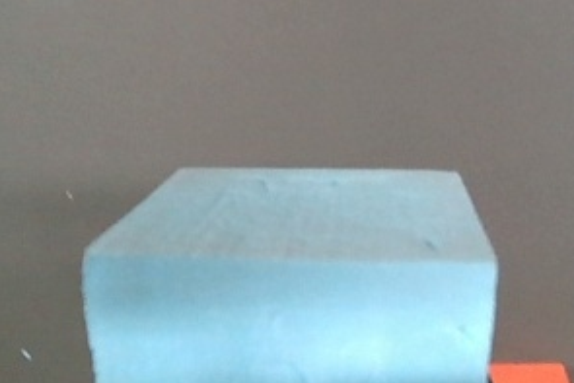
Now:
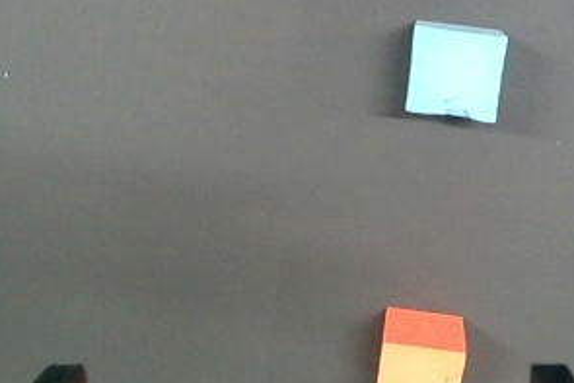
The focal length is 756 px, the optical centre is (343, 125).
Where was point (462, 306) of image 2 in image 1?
[561, 353]
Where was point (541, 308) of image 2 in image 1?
out of view
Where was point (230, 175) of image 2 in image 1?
hidden
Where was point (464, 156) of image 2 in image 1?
[537, 203]
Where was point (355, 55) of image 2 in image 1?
[409, 120]
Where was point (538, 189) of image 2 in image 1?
out of view
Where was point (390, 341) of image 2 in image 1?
out of view
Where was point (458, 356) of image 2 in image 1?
out of view
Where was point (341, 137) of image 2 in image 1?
hidden
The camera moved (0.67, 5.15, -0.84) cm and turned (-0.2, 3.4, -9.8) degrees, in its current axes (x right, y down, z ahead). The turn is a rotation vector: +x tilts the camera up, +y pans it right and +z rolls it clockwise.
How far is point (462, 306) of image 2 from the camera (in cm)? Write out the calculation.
Match in image 1: (561, 353)
Lens distortion: small
With the camera's turn undone = (561, 353) rotated by (0.2, -3.4, 9.8) degrees = (472, 377)
Parallax in y = 377 - 306 = 71 px
Pixels from centre = 377 - 125 = 252 px
Depth = (focal length * move down - pixels from centre * move ahead) / parallax = (756 * 5.15 - 252 * (-0.84)) / 71 = (3893.4 - (-211.68)) / 71 = 4105.08 / 71 = 57.8 cm
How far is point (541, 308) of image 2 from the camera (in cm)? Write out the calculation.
Match in image 1: out of view, so can't triangulate
Depth ~ 57.9 cm
